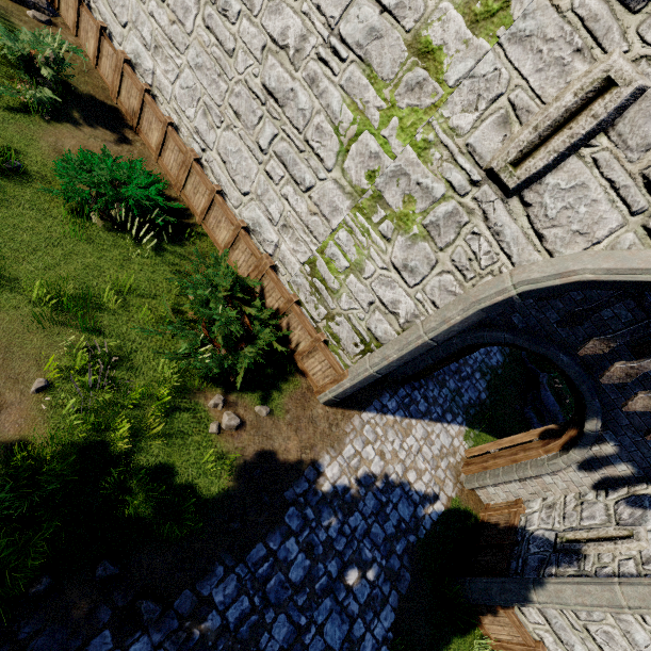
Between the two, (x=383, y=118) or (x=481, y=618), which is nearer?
(x=383, y=118)

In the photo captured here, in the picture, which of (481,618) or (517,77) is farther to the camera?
(481,618)

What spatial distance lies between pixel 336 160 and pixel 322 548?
22.3 ft

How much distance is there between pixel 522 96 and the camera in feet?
13.6

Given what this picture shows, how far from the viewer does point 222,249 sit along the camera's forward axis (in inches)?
314

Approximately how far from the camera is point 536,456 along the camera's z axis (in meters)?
8.05

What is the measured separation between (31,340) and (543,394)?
1513cm

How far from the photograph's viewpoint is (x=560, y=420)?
1230 cm

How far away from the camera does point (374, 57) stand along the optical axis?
4996 millimetres

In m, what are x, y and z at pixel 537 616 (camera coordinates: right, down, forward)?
(3.96, 5.43, 6.36)

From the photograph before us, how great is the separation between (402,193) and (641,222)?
2.90 meters

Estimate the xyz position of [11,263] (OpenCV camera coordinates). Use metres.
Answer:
(-5.04, -0.99, 5.39)

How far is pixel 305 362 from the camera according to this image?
765cm

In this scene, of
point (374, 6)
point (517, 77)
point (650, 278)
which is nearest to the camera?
point (650, 278)

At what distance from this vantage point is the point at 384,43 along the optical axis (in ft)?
16.0

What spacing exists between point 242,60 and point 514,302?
6335 mm

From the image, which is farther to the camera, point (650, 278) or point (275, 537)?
point (275, 537)

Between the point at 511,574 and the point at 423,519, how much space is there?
186cm

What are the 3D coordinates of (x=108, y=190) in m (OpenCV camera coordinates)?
(-3.93, -2.44, 6.12)

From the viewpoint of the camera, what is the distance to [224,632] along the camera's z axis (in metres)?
4.64

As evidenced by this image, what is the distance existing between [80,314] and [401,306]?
210 inches

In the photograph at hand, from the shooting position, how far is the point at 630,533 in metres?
6.09

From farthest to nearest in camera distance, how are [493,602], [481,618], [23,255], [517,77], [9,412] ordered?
[481,618], [493,602], [23,255], [9,412], [517,77]
